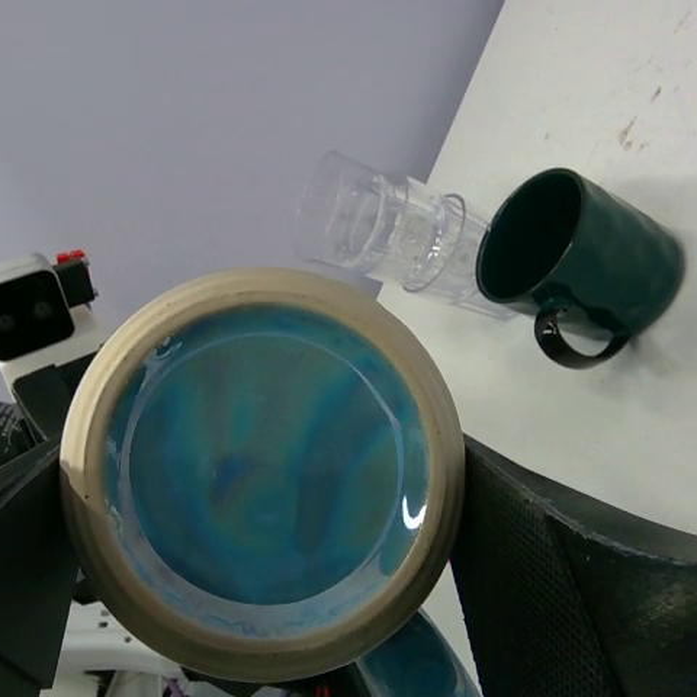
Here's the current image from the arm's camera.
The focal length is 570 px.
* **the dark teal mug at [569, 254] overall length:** 12 cm
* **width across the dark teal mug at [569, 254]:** 8 cm
